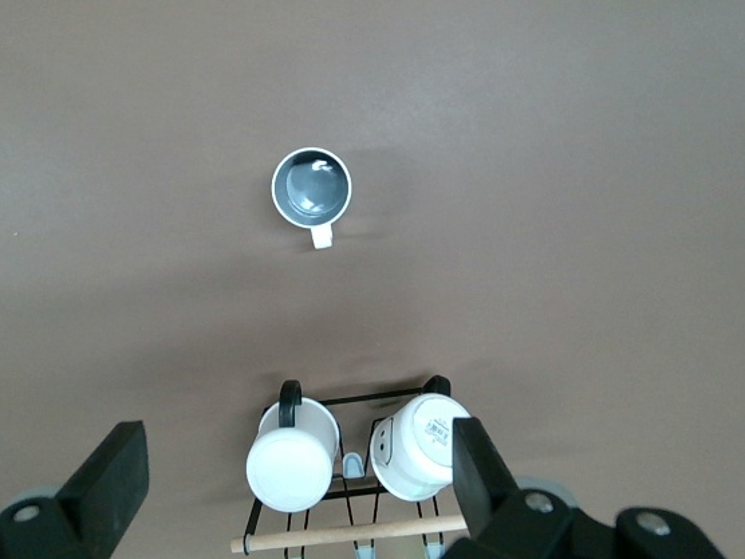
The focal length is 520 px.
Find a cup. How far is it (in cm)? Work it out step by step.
Location: (314, 187)
Opposite edges: (281, 160), (340, 215)
Size in the image = sqrt((340 - 281)^2 + (215 - 160)^2) = 81 px
Physical size: about 8.7 cm
Distance from the camera = focal length * physical size / size in the image = 520 * 8.7 / 81 = 55.9 cm
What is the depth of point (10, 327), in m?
0.658
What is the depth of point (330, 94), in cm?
60.3
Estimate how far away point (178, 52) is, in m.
0.602
